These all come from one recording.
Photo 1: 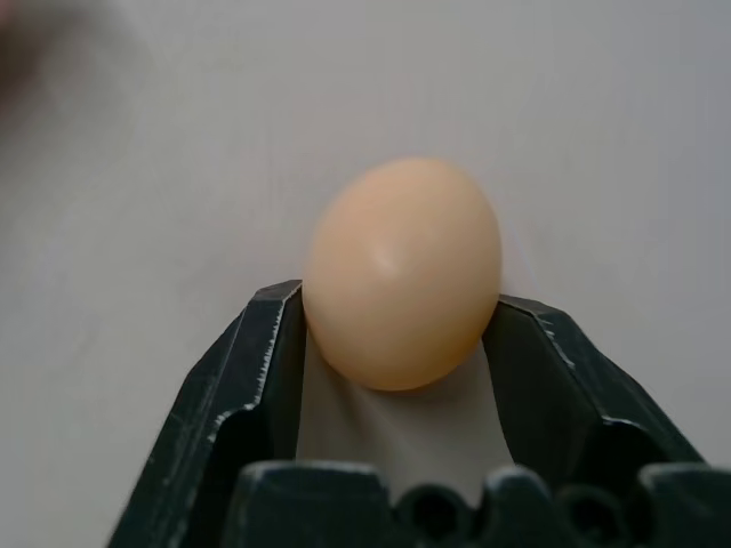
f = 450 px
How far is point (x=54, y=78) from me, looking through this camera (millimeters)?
121 mm, roughly.
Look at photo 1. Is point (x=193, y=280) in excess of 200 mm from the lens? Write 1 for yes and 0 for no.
0
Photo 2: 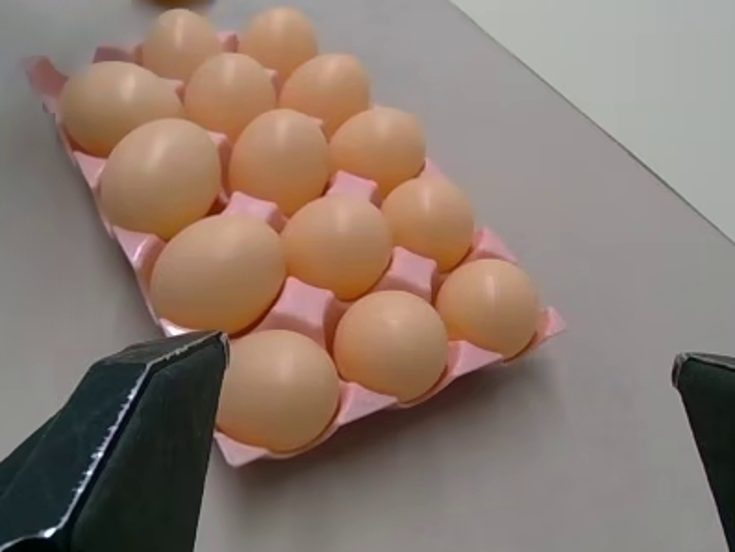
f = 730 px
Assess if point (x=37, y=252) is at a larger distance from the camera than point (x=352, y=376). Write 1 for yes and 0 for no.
1
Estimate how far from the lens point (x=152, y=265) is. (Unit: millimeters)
258 mm or so.
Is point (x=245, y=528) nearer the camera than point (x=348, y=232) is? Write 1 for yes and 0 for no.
1
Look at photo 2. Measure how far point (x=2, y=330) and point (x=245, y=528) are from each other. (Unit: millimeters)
That's roughly 116 mm.
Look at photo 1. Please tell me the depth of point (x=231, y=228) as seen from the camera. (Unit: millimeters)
The camera is 111 mm from point (x=231, y=228).
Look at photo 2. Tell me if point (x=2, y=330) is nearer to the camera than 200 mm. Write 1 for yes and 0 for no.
0
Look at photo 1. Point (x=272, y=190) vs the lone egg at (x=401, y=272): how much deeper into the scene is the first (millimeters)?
Something like 39 mm.
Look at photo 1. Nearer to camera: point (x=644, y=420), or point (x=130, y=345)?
Point (x=644, y=420) is closer.
